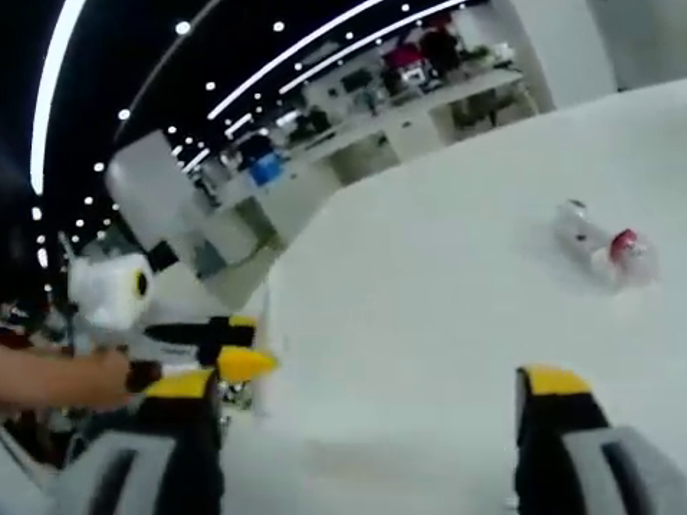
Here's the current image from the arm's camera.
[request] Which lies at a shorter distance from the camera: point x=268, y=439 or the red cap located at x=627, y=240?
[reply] The red cap located at x=627, y=240 is nearer.
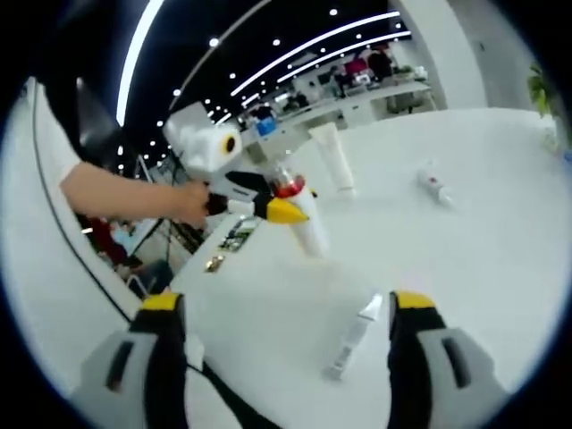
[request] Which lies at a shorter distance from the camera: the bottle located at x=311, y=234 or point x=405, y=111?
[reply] The bottle located at x=311, y=234 is nearer.
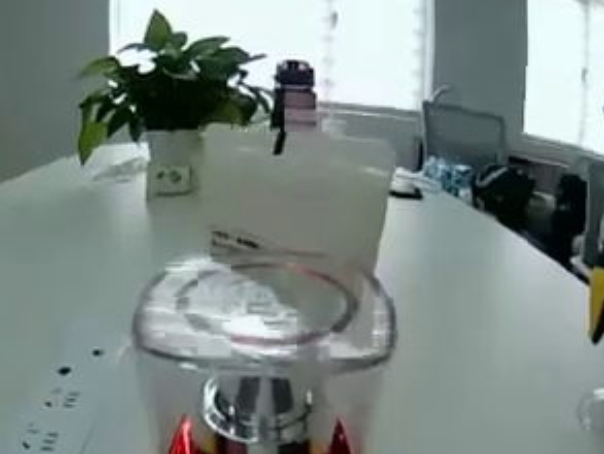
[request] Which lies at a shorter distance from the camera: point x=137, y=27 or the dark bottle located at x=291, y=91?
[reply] The dark bottle located at x=291, y=91 is nearer.
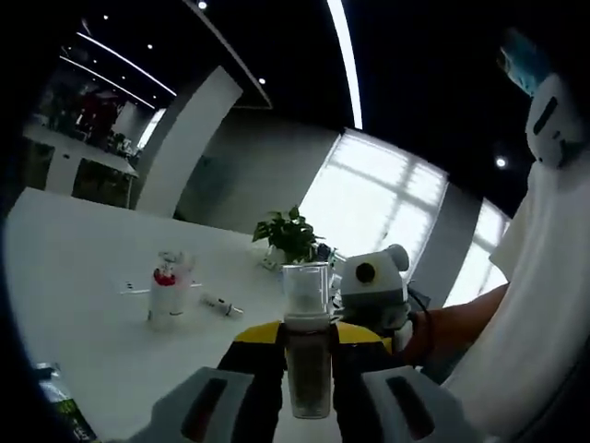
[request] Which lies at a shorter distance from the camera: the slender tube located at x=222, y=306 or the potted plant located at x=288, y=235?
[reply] The slender tube is nearer.
